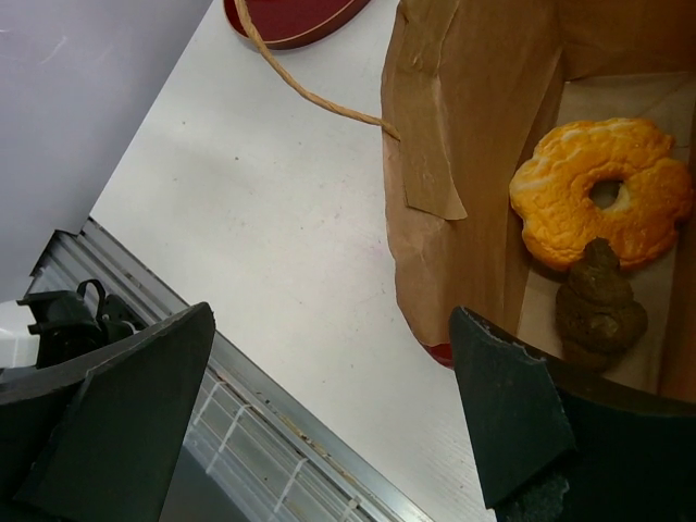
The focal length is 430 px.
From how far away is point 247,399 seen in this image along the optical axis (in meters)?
0.509

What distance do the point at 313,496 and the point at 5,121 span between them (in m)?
0.687

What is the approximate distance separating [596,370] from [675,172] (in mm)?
173

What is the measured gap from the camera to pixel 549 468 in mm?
78

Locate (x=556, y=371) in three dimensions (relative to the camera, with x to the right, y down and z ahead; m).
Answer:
(0.043, 0.022, 0.088)

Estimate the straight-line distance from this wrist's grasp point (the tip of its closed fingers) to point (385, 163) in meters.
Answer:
0.089

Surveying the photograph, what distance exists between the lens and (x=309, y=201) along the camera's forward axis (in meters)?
0.536

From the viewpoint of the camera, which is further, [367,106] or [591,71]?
[367,106]

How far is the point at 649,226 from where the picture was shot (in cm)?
34.4

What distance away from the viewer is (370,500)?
0.420 metres

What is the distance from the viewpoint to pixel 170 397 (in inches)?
4.53

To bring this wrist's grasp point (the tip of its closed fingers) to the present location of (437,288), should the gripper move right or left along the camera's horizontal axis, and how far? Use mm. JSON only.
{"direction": "right", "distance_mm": 47}

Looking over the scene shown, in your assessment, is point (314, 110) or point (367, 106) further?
point (314, 110)

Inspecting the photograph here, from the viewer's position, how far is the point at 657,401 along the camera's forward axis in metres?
0.070

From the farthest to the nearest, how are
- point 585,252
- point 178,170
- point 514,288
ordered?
1. point 178,170
2. point 514,288
3. point 585,252

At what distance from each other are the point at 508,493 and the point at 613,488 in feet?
0.131

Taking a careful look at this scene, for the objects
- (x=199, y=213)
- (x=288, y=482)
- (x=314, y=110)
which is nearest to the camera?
(x=288, y=482)

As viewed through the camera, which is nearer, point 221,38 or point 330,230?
point 330,230

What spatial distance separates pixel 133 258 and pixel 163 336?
2.049 feet

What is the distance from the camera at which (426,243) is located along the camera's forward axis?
0.197 metres

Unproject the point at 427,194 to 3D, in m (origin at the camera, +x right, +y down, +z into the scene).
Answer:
(0.039, -0.036, 0.211)

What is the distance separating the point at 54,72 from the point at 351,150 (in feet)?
1.628

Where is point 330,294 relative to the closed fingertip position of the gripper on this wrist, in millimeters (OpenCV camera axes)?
(-15, 14, 344)

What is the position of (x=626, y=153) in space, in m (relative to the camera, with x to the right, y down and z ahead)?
(0.233, -0.095, 0.351)

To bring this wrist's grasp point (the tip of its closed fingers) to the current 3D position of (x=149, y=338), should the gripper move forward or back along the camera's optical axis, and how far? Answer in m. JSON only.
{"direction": "back", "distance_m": 0.042}

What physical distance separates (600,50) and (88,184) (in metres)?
0.793

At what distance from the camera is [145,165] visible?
0.704 m
